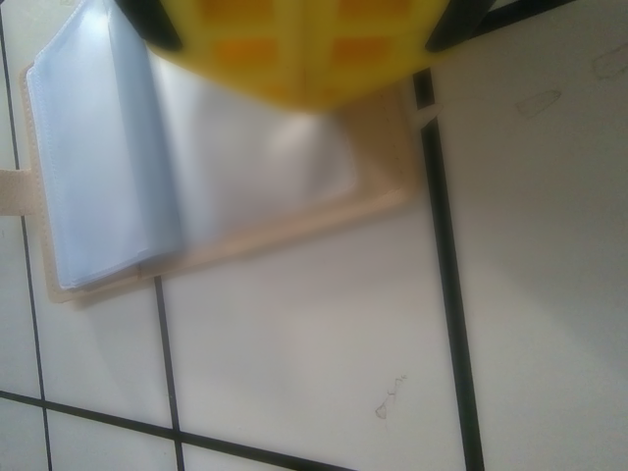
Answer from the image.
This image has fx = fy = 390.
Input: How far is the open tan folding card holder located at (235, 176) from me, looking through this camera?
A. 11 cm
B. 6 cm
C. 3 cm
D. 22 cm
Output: A
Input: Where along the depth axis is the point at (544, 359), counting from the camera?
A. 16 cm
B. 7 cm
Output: B
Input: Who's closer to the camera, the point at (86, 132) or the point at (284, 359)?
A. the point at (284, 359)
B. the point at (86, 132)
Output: A
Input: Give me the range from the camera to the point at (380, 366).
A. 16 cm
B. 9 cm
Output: B
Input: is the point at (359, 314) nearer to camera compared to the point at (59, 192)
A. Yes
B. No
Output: A
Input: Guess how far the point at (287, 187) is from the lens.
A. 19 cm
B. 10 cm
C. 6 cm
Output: B
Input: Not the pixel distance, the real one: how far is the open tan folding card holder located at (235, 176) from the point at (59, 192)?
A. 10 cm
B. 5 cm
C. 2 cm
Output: A
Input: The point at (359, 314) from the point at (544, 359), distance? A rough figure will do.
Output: 4 cm.
